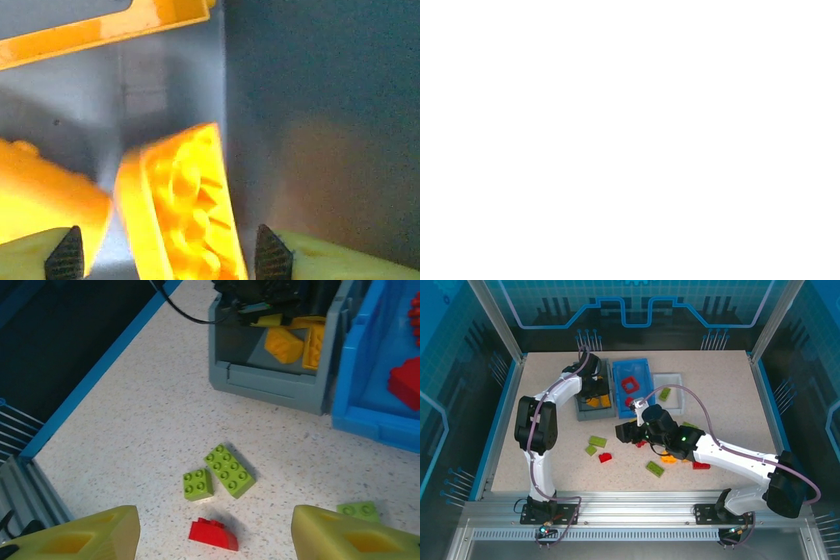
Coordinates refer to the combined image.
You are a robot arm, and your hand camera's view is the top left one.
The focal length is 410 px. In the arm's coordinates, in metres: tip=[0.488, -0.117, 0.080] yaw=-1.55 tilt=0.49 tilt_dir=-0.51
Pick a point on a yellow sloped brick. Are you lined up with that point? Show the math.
Yellow sloped brick: at (13, 200)
Spot straight below the gripper: (126, 183)
Gap right in the image ≈ -0.037 m
Gap up in the image ≈ 0.005 m (measured in the arm's xy plane; from this camera angle, the point appears below the landing spot)
Image right, in the arm's axes = (cos(yaw), sin(yaw)) = (cos(-1.55), sin(-1.55)) = (0.021, -1.000)
Image up, in the arm's axes = (-sin(yaw), cos(yaw)) = (1.000, 0.021)
Move = gap right · image right + gap up · image up = -0.037 · (0.021, -1.000) + 0.005 · (1.000, 0.021) = (0.004, 0.037) m
Goal = tip + move = (0.488, -0.117) + (0.004, 0.037) = (0.492, -0.080) m
Distance to move = √(0.004² + 0.037²) = 0.037 m
Lined up (within 0.02 m)? 0.037 ≥ 0.02, so no
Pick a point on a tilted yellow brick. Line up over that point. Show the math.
Tilted yellow brick: at (185, 241)
Spot straight below the gripper: (126, 183)
Gap right in the image ≈ 0.014 m
Gap up in the image ≈ -0.011 m
Image right, in the arm's axes = (cos(yaw), sin(yaw)) = (cos(-1.55), sin(-1.55)) = (0.021, -1.000)
Image up, in the arm's axes = (-sin(yaw), cos(yaw)) = (1.000, 0.021)
Move = gap right · image right + gap up · image up = 0.014 · (0.021, -1.000) + (-0.011) · (1.000, 0.021) = (-0.011, -0.014) m
Goal = tip + move = (0.488, -0.117) + (-0.011, -0.014) = (0.477, -0.131) m
Distance to move = √((-0.011)² + (-0.014)²) = 0.018 m
Already lined up (within 0.02 m)? 0.018 < 0.02, so yes
